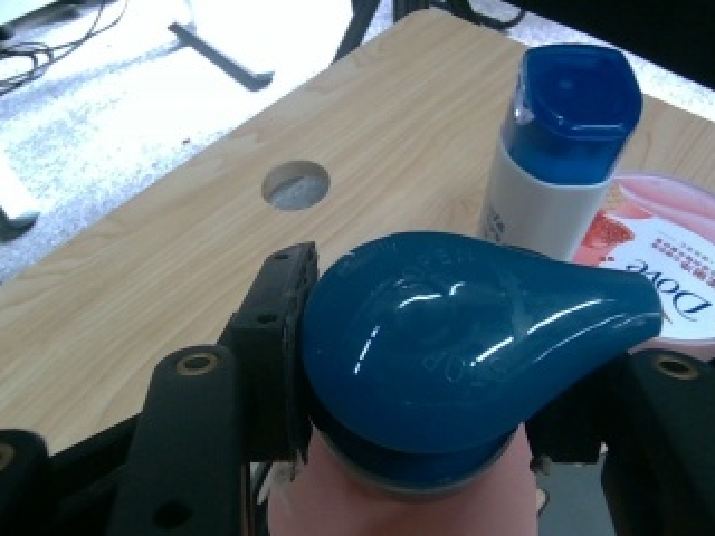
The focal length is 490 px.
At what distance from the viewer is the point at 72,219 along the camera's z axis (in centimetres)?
117.0

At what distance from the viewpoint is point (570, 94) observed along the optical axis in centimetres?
13.2

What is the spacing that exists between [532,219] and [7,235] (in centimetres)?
134.4

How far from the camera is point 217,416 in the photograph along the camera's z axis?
0.062 m

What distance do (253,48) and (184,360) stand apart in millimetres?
1621

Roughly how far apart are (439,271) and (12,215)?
1.376m

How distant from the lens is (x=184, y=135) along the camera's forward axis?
1.307 metres

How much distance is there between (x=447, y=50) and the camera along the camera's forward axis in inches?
17.00

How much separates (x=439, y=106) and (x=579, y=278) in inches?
13.38

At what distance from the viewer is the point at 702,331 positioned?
0.633 ft

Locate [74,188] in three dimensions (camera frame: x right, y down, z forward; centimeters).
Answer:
(-71.4, -20.1, 122.7)

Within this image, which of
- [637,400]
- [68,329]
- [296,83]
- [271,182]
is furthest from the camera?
[296,83]

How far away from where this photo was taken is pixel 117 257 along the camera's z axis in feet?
1.076

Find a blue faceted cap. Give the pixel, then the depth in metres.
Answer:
(559,144), 0.131 metres

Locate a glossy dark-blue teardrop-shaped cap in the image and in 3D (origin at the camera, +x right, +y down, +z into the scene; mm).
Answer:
[447,336], at (14, 10, 73)

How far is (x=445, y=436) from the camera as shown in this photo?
71 millimetres

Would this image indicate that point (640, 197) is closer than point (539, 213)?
No

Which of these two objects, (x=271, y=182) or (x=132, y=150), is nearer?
(x=271, y=182)

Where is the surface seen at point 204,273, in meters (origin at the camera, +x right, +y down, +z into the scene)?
(-0.099, 0.004, 0.316)
